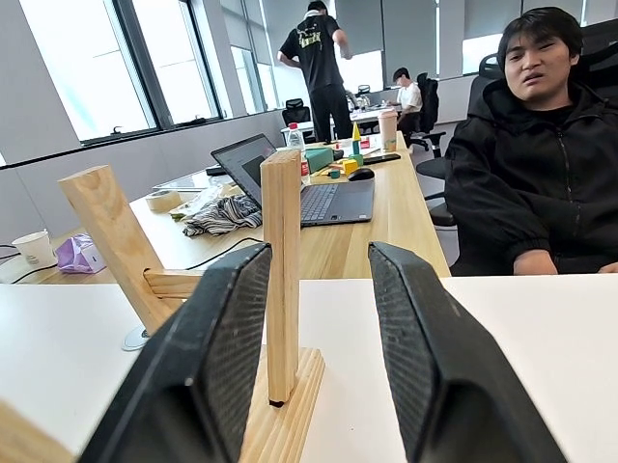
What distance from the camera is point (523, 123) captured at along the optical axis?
82.7 cm

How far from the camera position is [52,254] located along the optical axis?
2.481 ft

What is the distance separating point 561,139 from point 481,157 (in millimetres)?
191

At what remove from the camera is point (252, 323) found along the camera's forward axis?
0.254 ft

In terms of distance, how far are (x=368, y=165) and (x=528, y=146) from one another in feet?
1.738

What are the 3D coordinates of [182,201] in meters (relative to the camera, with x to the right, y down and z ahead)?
(-0.525, -0.150, 1.153)

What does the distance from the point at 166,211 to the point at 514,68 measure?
115.8 cm

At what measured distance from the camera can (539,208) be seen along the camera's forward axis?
78.7cm

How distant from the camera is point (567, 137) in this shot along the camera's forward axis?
0.773 m

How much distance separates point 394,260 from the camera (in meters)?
0.077

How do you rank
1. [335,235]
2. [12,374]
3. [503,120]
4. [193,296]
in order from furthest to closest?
[503,120]
[335,235]
[12,374]
[193,296]

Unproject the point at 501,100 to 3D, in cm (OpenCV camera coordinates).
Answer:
(54.1, -40.5, 86.1)

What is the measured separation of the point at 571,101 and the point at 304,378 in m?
1.021

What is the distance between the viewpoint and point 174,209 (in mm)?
1030

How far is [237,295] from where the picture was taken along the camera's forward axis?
67 millimetres

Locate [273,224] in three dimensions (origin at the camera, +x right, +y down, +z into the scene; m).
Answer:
(-0.020, -0.007, 0.138)

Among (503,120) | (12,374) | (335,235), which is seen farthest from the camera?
(503,120)

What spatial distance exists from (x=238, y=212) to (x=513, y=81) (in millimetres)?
834

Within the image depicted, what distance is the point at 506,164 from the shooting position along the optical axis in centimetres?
85.2

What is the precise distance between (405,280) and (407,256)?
13 mm

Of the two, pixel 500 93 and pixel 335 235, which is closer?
pixel 335 235

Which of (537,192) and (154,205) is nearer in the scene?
(537,192)

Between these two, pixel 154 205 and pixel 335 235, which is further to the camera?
pixel 154 205
